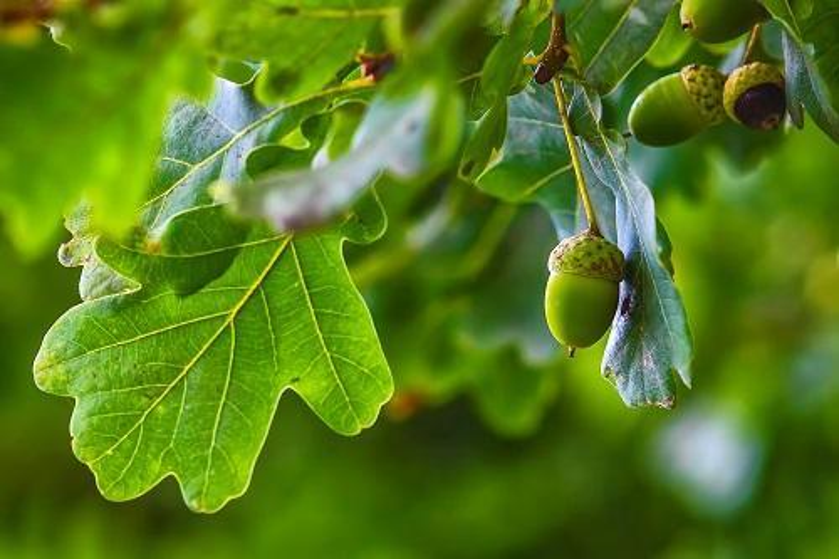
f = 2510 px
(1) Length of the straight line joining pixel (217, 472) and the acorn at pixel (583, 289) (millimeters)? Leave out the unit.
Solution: 119
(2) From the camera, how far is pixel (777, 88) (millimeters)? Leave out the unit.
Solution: 586
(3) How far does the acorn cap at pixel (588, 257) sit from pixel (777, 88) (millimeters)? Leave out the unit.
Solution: 66
